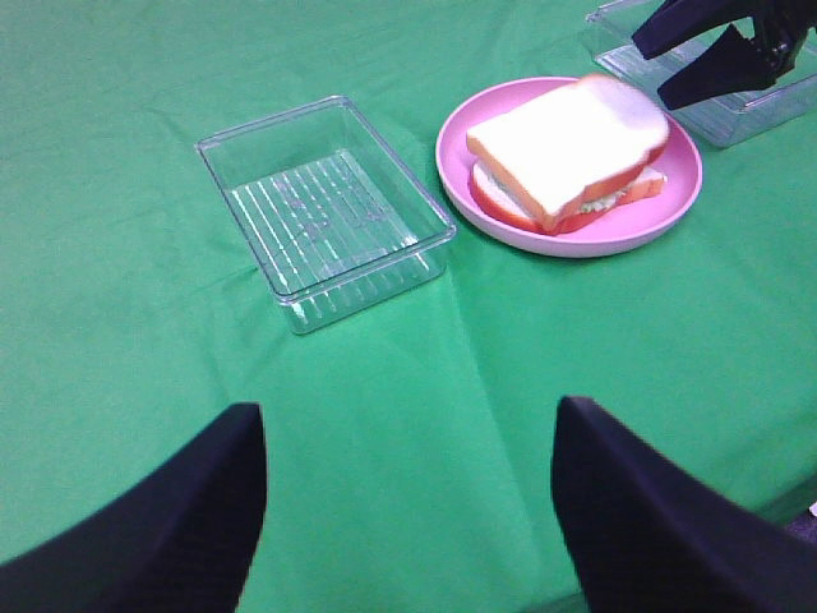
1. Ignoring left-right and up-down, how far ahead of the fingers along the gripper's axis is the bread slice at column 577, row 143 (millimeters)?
394 mm
